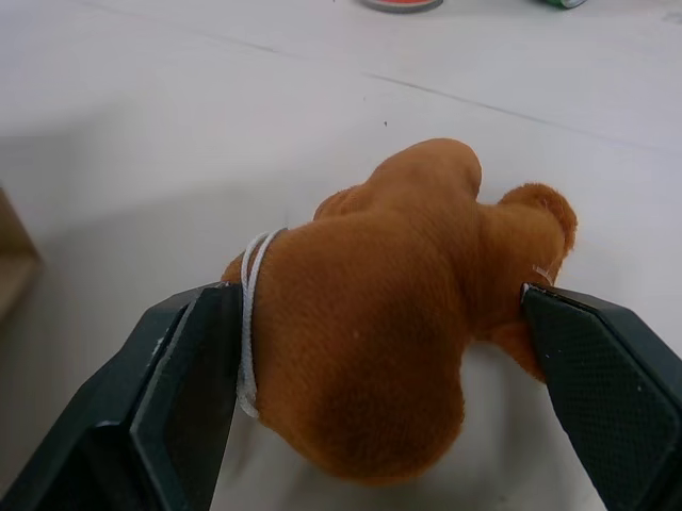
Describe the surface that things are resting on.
Things are resting on a plain whitish surface with a thin dark line running across it.

Does the camera see point x=340, y=229 from a shorter distance than point x=378, y=178? Yes or no?
Yes.

Quick one: point x=28, y=280 or the brown furry toy seen at x=393, y=309, which is farther out from the camera?
Point x=28, y=280.

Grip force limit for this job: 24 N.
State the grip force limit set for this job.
The grip force limit for this job is 24 N.

What distance separates point x=528, y=366 from the brown furry toy seen at x=393, y=309? Give it in cm. No need to be exact.
4 cm.

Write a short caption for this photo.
Plush toy between gripper fingers

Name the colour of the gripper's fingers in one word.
Black

